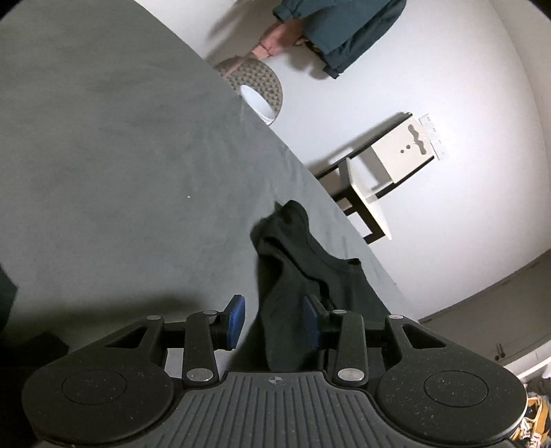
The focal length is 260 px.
**Question:** Can you see whether pixel x=467, y=303 or pixel x=218, y=161 is farther from the camera?
**Answer:** pixel x=467, y=303

**Question:** How far from the camera would you say the grey bed at x=121, y=155 is? No need to be exact. Write numbers in words.
**Answer:** one hundred forty-six millimetres

**Question:** Quick one: pixel x=97, y=179 or pixel x=335, y=124, which is farther out from the camera?
**Answer:** pixel x=335, y=124

**Question:** At what distance from the camera does pixel x=220, y=289 appear? No need to be exact. Write numbers in words.
**Answer:** one hundred seventy millimetres

**Question:** Tell me how far into the scene pixel x=473, y=216 sits, measured from the camera. No need to be exact. Write numbers in words.
**Answer:** one thousand five hundred eighty-three millimetres

**Question:** Estimate depth: pixel x=196, y=111. No need to be exact. Write numbers in words.
**Answer:** two hundred forty-three millimetres

**Question:** The grey bed at x=121, y=155 from pixel x=473, y=216, distance? No need to be exact. Write numbers in words.
**Answer:** two thousand two hundred nine millimetres

**Question:** Measure the straight-line distance from pixel x=97, y=179 to pixel x=335, y=124. No need to be exact. Write numbers in words.
**Answer:** one thousand five hundred forty-eight millimetres

